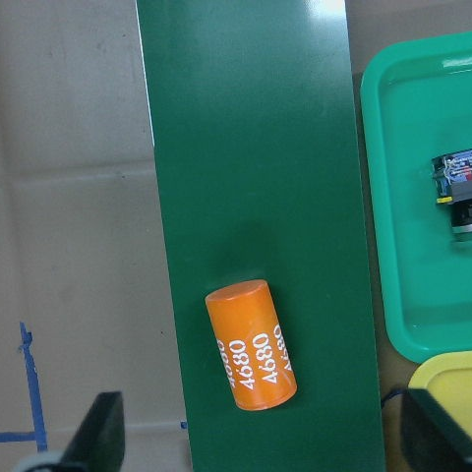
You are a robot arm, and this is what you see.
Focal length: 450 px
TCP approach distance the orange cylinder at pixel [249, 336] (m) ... 0.149
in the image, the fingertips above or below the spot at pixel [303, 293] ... below
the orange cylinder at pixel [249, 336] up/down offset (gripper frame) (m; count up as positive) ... -0.024
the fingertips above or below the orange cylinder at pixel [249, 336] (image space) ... below
